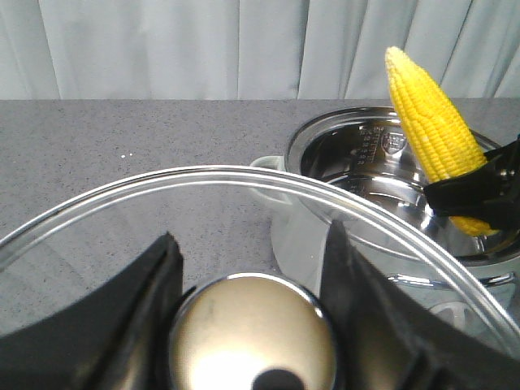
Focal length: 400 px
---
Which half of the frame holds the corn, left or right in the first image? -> right
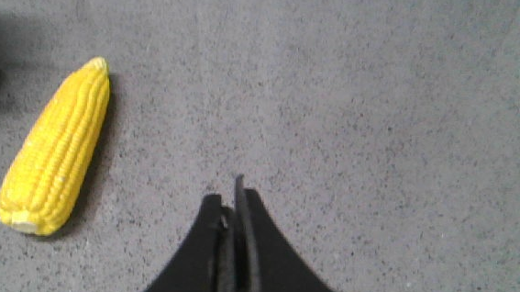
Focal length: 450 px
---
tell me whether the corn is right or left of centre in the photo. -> left
